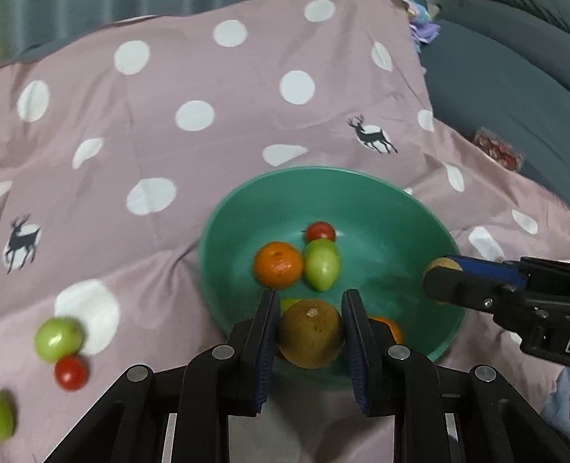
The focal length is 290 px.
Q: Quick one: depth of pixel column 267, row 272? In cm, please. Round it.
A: Approx. 24 cm
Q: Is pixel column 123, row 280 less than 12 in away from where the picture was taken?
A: Yes
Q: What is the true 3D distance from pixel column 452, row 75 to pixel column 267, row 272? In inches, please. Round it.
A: Approx. 27 in
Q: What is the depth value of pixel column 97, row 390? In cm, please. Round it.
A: Approx. 17 cm
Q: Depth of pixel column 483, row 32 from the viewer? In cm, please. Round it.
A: Approx. 54 cm
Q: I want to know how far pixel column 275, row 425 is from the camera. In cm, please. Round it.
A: Approx. 15 cm
